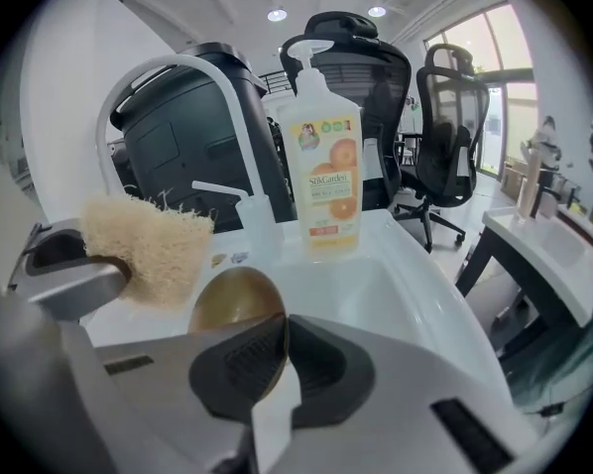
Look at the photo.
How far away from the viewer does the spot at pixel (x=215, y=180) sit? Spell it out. forty-two centimetres
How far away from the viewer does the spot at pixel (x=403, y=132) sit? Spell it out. one hundred seventy-three centimetres
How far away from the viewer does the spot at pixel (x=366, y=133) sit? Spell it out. forty-six centimetres
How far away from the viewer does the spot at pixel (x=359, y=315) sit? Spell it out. twenty-six centimetres
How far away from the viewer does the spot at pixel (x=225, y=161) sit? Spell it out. forty centimetres
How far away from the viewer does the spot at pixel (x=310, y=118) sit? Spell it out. fourteen centimetres
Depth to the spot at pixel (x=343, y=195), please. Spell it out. nineteen centimetres
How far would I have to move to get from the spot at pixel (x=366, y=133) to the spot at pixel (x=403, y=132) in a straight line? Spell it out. two hundred twenty centimetres
